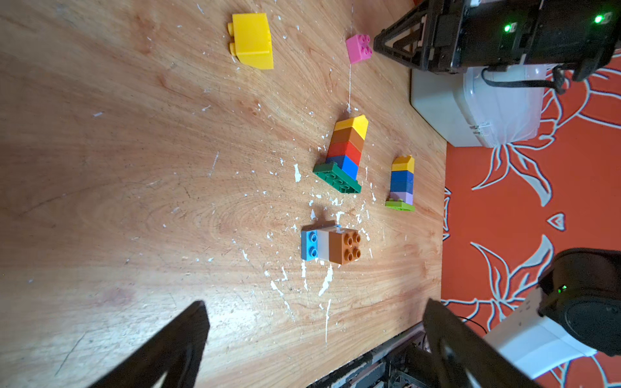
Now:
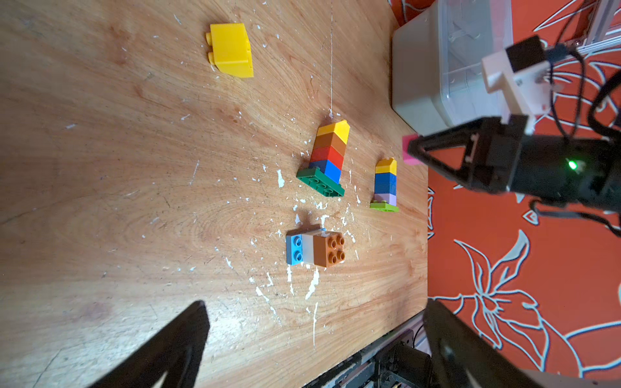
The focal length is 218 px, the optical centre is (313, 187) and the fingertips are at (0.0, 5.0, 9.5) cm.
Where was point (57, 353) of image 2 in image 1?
[82, 335]
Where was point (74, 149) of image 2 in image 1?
[101, 137]
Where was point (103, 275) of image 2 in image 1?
[126, 262]
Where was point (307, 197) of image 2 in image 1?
[323, 192]
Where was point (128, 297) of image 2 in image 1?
[149, 284]
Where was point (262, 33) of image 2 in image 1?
[283, 24]
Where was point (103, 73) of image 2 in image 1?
[129, 62]
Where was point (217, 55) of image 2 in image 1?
[238, 46]
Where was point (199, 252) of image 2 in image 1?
[217, 243]
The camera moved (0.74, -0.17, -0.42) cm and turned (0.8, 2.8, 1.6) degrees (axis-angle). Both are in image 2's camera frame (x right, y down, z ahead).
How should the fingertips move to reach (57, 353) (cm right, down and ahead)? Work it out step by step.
Match in image 1: (82, 335)
Lens distortion: small
With the camera's turn undone = (82, 335) rotated by (-0.8, -2.8, -1.6) degrees = (60, 355)
Parallax in x = 60 - 57 = 3 px, too small to triangulate
Estimated depth ~ 12.5 cm
Right of the camera ~ -14.8 cm
Down from the camera ~ 8.9 cm
Offset = (right, down, depth) - fingertips = (-14.8, 8.9, 12.5) - (0.0, 5.0, 9.5) = (-14.8, 3.9, 3.0) cm
Between the fingers? no
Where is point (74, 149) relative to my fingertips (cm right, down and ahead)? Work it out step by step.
Match in image 1: (101, 137)
Lens distortion: small
With the camera's turn undone = (101, 137) rotated by (-0.8, -2.8, -1.6) degrees = (79, 144)
Parallax in x = 79 - 74 = 5 px, too small to triangulate
Estimated depth ~ 13.4 cm
Right of the camera ~ -14.8 cm
Down from the camera ~ -2.2 cm
Offset = (right, down, depth) - fingertips = (-14.8, -2.2, 13.4) - (0.0, 5.0, 9.5) = (-14.8, -7.2, 3.9) cm
Between the fingers? no
